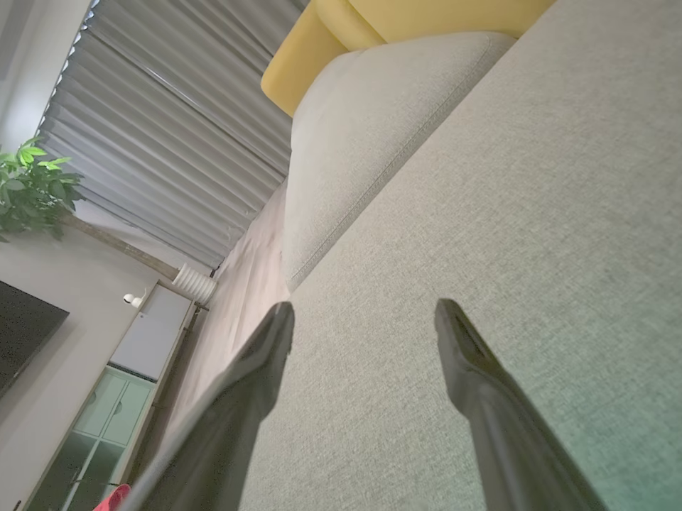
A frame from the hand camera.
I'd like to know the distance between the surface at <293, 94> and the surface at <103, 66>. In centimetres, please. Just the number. 189
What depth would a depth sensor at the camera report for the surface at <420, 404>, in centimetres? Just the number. 17
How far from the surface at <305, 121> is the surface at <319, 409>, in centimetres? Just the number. 153
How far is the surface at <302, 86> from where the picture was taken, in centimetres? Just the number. 262
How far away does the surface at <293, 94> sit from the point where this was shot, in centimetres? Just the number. 266
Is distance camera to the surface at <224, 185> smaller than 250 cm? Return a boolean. false
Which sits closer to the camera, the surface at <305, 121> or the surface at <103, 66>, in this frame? surface at <305, 121>
